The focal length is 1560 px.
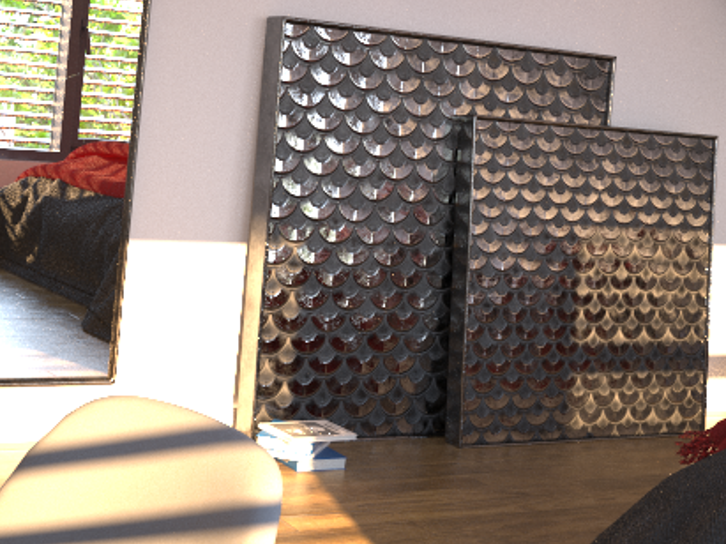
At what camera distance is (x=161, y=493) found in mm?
1279

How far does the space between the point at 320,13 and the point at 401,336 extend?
1012 millimetres

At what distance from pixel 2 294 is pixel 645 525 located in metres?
1.83

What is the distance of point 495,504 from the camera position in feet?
13.9

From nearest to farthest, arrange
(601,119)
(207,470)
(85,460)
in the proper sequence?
(207,470)
(85,460)
(601,119)

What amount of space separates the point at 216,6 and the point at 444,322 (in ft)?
3.99

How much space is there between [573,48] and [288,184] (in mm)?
1181

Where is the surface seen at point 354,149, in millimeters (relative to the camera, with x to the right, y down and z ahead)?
(-26, -365, 4634)

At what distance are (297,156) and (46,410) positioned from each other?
1.01m

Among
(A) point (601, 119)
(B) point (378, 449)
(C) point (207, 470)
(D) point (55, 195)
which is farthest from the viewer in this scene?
(A) point (601, 119)

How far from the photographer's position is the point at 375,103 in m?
4.65

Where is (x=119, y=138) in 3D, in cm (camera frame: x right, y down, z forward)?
(-67, -37, 434)

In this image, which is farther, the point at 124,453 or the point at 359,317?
the point at 359,317

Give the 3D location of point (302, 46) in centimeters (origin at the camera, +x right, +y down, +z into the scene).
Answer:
(-17, -65, 450)

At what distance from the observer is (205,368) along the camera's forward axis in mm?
4629

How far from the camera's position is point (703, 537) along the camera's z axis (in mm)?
3396

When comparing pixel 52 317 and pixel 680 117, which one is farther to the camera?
pixel 680 117

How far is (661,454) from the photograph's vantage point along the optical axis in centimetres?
499

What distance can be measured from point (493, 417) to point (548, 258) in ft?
1.75

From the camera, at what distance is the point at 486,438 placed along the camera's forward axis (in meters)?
4.85

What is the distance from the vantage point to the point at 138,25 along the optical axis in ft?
14.1

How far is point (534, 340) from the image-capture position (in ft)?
16.2

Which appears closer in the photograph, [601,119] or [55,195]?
[55,195]
